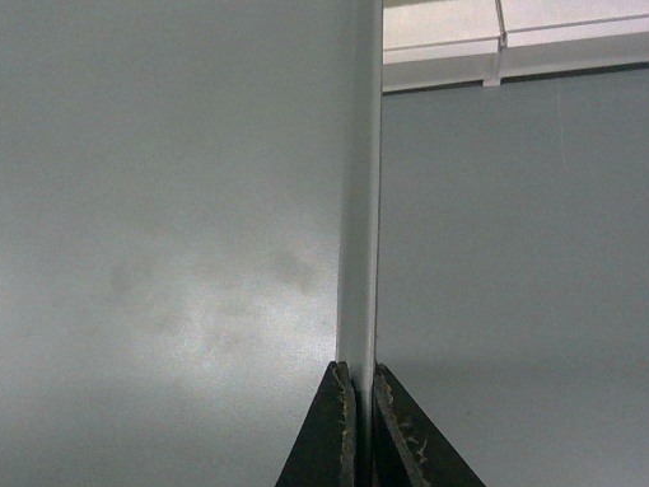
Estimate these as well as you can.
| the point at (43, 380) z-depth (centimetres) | 11.4 |
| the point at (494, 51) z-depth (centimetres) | 113.7 |
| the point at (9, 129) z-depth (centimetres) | 15.1 |
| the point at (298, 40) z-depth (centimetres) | 14.2 |
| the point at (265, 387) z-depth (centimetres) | 10.4 |
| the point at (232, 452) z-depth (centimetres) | 10.2 |
